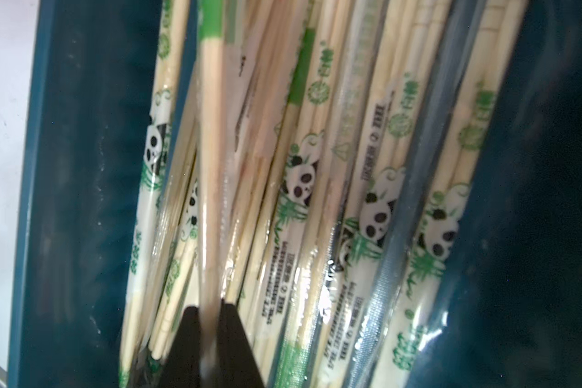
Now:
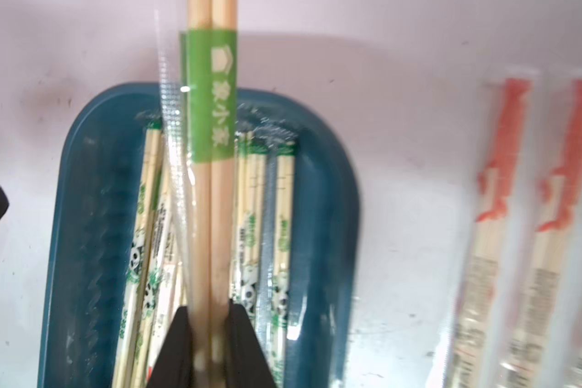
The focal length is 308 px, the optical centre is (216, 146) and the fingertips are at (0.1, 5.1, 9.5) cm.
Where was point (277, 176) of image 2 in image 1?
[484, 5]
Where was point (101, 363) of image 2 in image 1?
[109, 296]
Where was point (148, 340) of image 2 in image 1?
[188, 271]
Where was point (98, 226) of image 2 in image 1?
[95, 88]
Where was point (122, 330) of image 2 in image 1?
[134, 260]
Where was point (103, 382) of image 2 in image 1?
[114, 318]
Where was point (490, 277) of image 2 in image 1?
out of view
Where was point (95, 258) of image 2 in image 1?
[94, 143]
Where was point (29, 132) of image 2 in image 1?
out of view
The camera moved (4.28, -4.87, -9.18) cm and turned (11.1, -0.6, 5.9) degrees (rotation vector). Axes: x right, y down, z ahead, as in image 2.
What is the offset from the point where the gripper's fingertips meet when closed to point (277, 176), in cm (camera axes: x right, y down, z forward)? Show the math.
In image 1: (484, 5)
Lens distortion: small
Without the rotation = (484, 5) rotated by (-11.1, 0.6, -5.9) degrees = (458, 47)
Shift in x = 458 - 277 = 181 px
Pixels from centre = 458 - 216 = 242 px
Depth = (focal length * move right - pixels from centre * move ahead) / shift = (308 * 4.28 - 242 * (-9.18)) / 181 = (1318.24 - (-2221.56)) / 181 = 3539.8 / 181 = 19.6 cm
Right of the camera = (x - centre x) * depth / focal length = (277 - 216) * 19.6 / 308 = 3.9 cm
Down from the camera = (y - centre y) * depth / focal length = (176 - 146) * 19.6 / 308 = 1.9 cm
From the fingertips = (right, down, depth) - fingertips = (3.9, 1.9, 19.6) - (0.1, 5.1, 9.5) = (3.8, -3.2, 10.1) cm
If I closed now, would that point be between the fingertips? no
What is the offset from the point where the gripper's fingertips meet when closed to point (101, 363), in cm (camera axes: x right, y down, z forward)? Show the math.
In image 1: (109, 296)
Lens distortion: small, but non-square pixels can throw off triangulation
Estimated depth ≈ 22.6 cm
Right of the camera ≈ -8.4 cm
Down from the camera ≈ 14.9 cm
From the fingertips = (right, down, depth) - fingertips = (-8.4, 14.9, 22.6) - (0.1, 5.1, 9.5) = (-8.5, 9.8, 13.1) cm
If I closed now, would that point be between the fingertips? no
